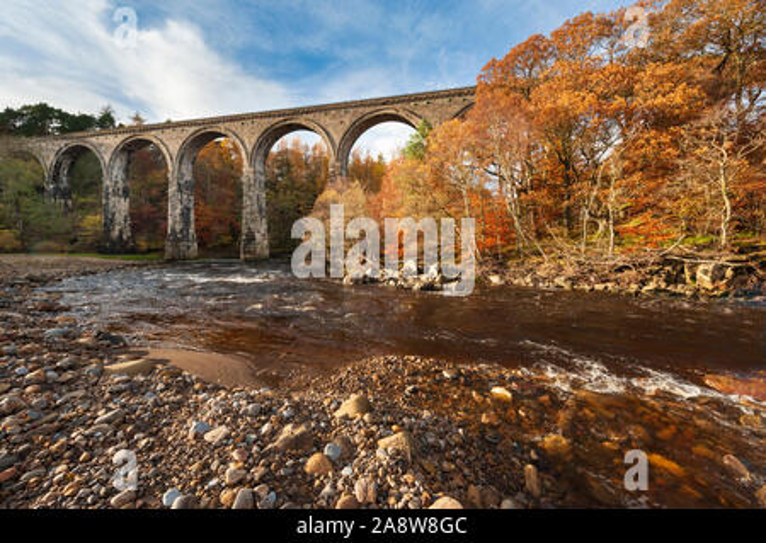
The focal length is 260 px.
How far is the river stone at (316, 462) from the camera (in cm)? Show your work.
Endpoints: (304, 465), (332, 465)
Actual size ≈ 17.0 cm
Size in pixels = 332 - 304 = 28 px
Distance from the camera = focal length × actual size / size in pixels = 260 × 17.0 / 28 = 157.9 cm
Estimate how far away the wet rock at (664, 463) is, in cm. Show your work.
Endpoints: (648, 456), (685, 474)
Actual size ≈ 31.2 cm
Size in pixels = √((685 - 648)² + (474 - 456)²) = 41 px
Distance from the camera = focal length × actual size / size in pixels = 260 × 31.2 / 41 = 197.9 cm
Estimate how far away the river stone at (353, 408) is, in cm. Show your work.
Endpoints: (336, 417), (367, 396)
Actual size ≈ 31.4 cm
Size in pixels = √((367 - 336)² + (417 - 396)²) = 37 px
Distance from the camera = focal length × actual size / size in pixels = 260 × 31.4 / 37 = 220.6 cm
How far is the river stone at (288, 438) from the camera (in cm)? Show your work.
Endpoints: (270, 446), (312, 444)
Actual size ≈ 29.6 cm
Size in pixels = √((312 - 270)² + (446 - 444)²) = 42 px
Distance from the camera = focal length × actual size / size in pixels = 260 × 29.6 / 42 = 183.2 cm
